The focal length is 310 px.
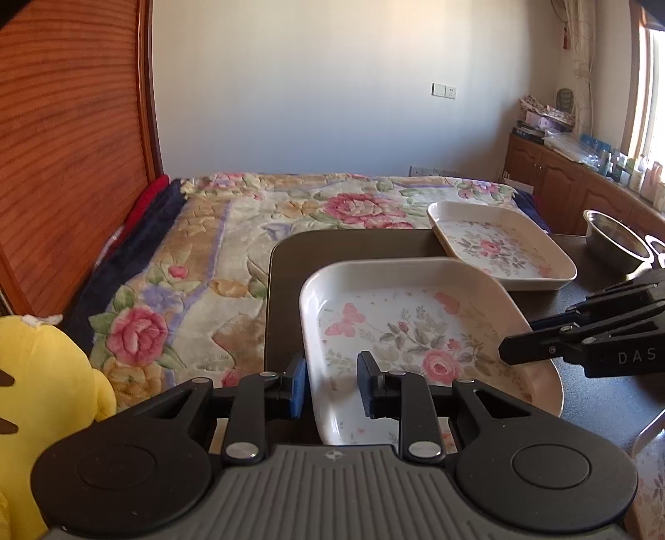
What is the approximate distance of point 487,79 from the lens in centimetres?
156.2

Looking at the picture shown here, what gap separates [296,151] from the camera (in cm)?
181.1

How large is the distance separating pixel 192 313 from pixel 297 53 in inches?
66.15

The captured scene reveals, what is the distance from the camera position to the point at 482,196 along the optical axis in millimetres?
1158

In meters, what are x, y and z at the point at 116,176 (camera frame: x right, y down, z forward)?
(-0.598, -0.306, 0.651)

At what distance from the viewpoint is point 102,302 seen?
18.09 inches

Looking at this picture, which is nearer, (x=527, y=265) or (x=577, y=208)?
(x=527, y=265)

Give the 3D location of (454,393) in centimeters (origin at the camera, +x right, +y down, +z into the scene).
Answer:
(3.7, 3.3, 8.8)

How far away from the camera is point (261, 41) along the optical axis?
134.0 centimetres

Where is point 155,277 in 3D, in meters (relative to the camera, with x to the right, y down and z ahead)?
(-0.369, -0.022, 0.559)

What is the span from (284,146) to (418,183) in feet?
3.257

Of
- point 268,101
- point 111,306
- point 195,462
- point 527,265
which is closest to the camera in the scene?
point 195,462

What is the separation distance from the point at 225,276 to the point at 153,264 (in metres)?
0.169

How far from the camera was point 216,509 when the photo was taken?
0.141 ft

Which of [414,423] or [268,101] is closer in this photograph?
[414,423]

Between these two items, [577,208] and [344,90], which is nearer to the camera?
[577,208]

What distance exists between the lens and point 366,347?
17.5 cm

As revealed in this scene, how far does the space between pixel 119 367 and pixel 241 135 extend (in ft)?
5.599

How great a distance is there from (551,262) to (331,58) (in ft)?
5.916

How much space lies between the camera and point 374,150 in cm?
186.0

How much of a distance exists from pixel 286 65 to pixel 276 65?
0.062 m

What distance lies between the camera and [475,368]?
0.165m

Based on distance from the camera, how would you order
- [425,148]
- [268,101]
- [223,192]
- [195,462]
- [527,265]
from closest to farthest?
1. [195,462]
2. [527,265]
3. [223,192]
4. [268,101]
5. [425,148]
